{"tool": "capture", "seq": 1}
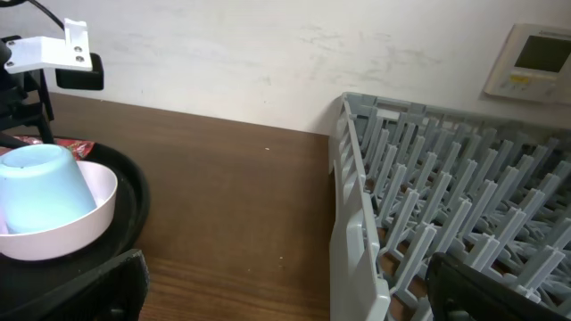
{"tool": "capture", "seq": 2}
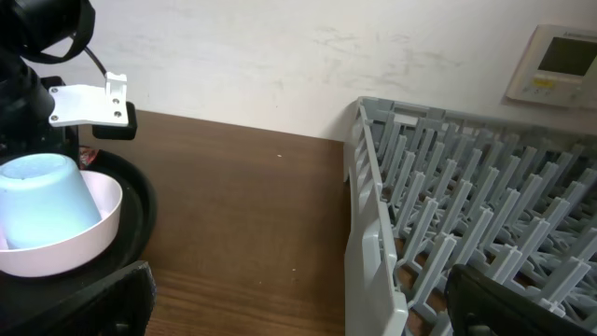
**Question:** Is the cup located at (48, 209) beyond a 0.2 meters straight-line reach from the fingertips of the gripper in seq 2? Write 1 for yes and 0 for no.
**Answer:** 1

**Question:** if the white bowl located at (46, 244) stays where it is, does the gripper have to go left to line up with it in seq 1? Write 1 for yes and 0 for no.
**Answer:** 1

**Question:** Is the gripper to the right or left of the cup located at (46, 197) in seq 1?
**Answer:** Right

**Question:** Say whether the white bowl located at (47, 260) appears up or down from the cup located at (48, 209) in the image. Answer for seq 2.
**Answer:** Down

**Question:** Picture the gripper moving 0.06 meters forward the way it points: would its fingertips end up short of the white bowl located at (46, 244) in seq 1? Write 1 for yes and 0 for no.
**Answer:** 1

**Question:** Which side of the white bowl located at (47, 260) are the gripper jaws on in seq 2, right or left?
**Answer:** Right

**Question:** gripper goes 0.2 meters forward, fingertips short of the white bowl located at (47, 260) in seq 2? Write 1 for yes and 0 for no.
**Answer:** 0

